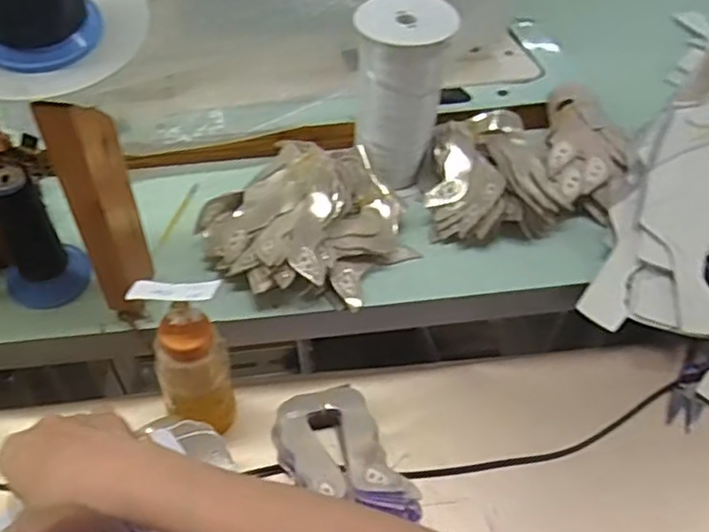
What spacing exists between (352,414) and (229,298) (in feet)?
0.471

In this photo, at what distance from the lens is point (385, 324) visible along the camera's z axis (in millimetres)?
557

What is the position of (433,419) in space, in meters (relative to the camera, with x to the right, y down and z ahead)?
(0.059, 0.118, 0.506)

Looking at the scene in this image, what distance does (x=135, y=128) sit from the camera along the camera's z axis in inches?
25.12

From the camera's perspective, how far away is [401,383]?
0.523 m

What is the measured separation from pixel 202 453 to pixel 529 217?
33.3 centimetres

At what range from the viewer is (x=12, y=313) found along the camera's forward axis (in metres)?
0.511

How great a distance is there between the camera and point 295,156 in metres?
0.566

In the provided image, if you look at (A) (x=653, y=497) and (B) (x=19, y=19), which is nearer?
(B) (x=19, y=19)

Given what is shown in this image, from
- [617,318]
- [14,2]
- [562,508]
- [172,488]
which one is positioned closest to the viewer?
[172,488]

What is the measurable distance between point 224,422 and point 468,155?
1.031 feet

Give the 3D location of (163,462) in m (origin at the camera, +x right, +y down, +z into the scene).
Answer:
(-0.092, 0.094, 0.300)

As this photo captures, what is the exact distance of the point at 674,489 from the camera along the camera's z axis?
49.2 centimetres

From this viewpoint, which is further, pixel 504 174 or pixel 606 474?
pixel 504 174

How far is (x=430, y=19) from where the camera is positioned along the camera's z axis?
1.763ft

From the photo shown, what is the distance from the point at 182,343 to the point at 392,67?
0.287 m

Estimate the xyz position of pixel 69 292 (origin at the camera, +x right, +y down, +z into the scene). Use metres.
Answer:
(-0.238, 0.022, 0.520)

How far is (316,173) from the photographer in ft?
1.788

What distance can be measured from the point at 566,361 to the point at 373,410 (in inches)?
6.46

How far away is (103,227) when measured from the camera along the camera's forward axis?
0.431m

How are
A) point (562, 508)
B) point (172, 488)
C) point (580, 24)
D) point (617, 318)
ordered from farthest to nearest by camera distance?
point (580, 24), point (617, 318), point (562, 508), point (172, 488)

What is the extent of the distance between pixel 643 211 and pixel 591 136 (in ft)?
0.301
